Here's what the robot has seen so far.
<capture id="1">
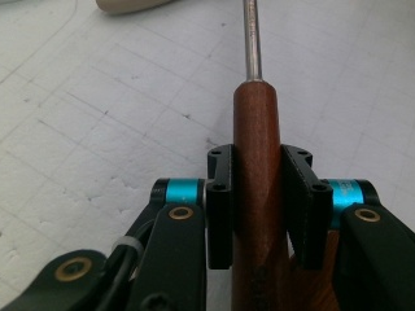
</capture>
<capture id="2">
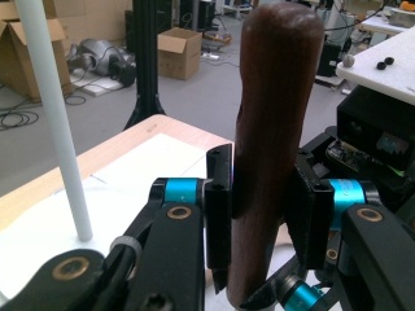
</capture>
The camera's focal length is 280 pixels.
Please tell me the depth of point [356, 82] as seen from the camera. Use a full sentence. Relative to the camera, point [356, 82] sits at a depth of 0.128 meters.
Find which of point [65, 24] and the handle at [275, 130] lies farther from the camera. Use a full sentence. Of point [65, 24] and the handle at [275, 130], the one sitting further away is point [65, 24].
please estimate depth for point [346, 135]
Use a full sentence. The camera is separated from point [346, 135] by 0.152 meters.
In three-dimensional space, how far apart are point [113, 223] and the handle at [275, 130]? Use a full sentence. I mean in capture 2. Taking depth into account, point [113, 223] and the handle at [275, 130] are 0.401 meters apart.
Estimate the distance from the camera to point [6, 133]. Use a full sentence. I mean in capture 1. The camera sees point [6, 133] at a depth of 0.140 meters.
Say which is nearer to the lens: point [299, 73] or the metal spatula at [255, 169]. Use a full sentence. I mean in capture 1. Of the two, point [299, 73] and the metal spatula at [255, 169], the one nearest the camera is the metal spatula at [255, 169].
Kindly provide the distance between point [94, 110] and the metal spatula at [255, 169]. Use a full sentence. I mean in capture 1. The metal spatula at [255, 169] lies at a distance from point [94, 110] of about 0.099 meters.
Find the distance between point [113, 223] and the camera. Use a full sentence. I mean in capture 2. In camera coordinates, point [113, 223] has a depth of 0.429 meters.
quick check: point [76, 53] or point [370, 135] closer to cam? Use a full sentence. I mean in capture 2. For point [76, 53] versus point [370, 135], closer to the camera is point [370, 135].
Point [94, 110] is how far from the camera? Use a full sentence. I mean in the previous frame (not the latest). The depth at point [94, 110] is 0.146 meters.
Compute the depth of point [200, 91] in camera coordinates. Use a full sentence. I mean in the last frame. From where the picture was taken, point [200, 91] is about 2.399 meters away.
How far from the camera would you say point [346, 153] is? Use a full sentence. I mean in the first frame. Along the camera's viewing axis, point [346, 153] is 0.137 meters out.
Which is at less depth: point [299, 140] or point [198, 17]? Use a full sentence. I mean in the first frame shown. Checking point [299, 140] against point [198, 17], the one with less depth is point [299, 140].
